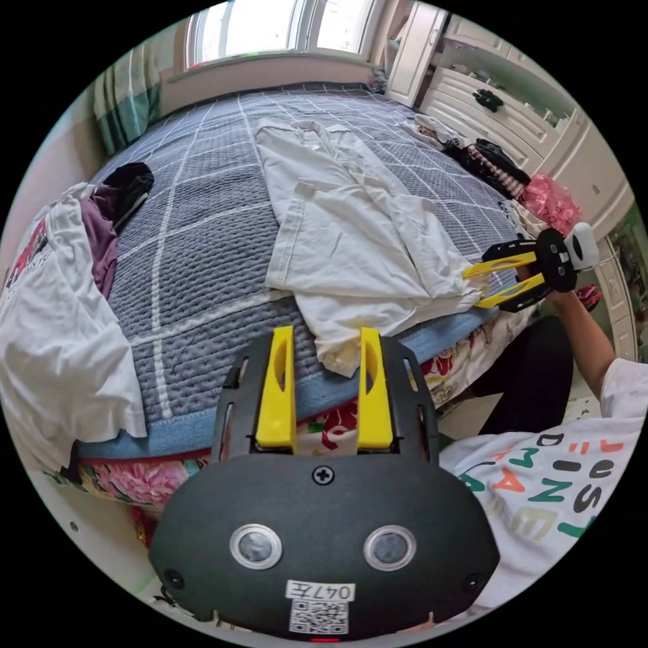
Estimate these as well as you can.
Tell me the distance from the viewpoint to the point at (403, 227).
~0.245 m
Tell me the distance from the viewpoint to the point at (327, 309).
~0.198 m
Tell me the distance from the viewpoint to the point at (175, 431).
~0.144 m
Tell me the distance from the viewpoint to the point at (447, 204).
~0.369 m
Tell me the distance from the viewpoint to the point at (368, 217).
~0.243 m
Tell me the distance from the viewpoint to the point at (407, 322).
~0.219 m
Tell me the distance from the viewpoint to the point at (397, 183).
~0.336 m
